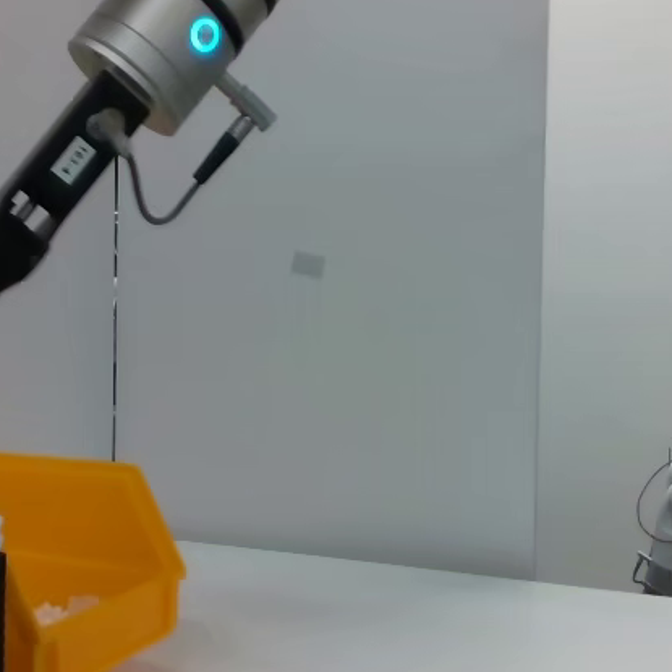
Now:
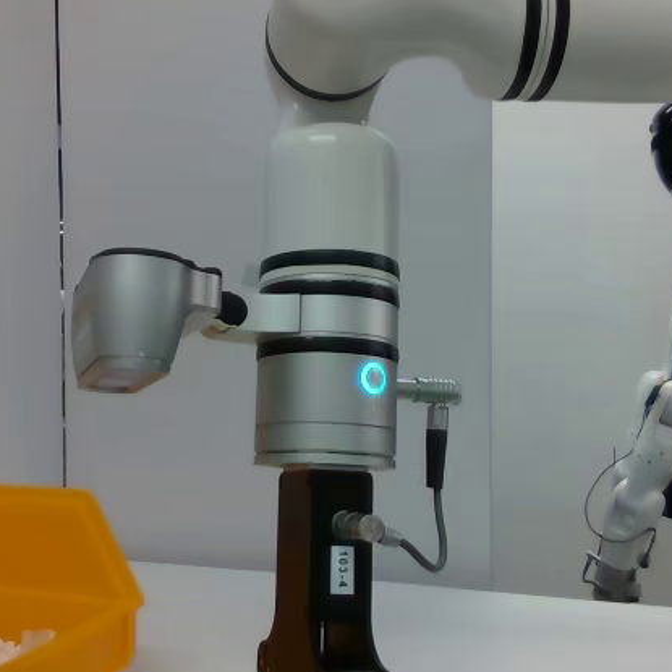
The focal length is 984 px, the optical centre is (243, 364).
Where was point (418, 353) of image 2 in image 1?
[465, 343]
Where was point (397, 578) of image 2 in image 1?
[438, 565]
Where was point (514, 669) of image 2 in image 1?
[550, 655]
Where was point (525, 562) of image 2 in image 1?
[575, 561]
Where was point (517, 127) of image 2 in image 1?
[578, 120]
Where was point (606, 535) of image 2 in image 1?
[658, 535]
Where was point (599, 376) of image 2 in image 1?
[656, 375]
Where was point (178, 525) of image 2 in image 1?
[223, 506]
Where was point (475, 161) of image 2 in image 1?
[527, 151]
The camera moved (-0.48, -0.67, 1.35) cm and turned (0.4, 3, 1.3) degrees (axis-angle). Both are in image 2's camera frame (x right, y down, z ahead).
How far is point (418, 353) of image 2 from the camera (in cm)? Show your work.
Same point in image 1: (465, 343)
Lens distortion: small
With the camera's turn undone = (465, 343) rotated by (-0.4, -3, -1.3) degrees = (411, 346)
Parallax in x = 411 − 418 = -7 px, too small to triangulate
Depth by eye ≈ 84.9 cm
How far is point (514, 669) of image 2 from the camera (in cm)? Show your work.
Same point in image 1: (550, 655)
Lens distortion: small
With the camera's turn undone = (550, 655) rotated by (-0.4, -3, -1.3) degrees = (501, 652)
Parallax in y = 652 − 669 = -17 px
Pixels from centre = 652 − 364 = 288 px
Depth = (focal length × move down − pixels from centre × move ahead) / parallax = (984 × (-0.67) − 288 × 1.35) / (-17) = (-659.28 − 388.8) / (-17) = -1048.08 / (-17) = 61.7 cm
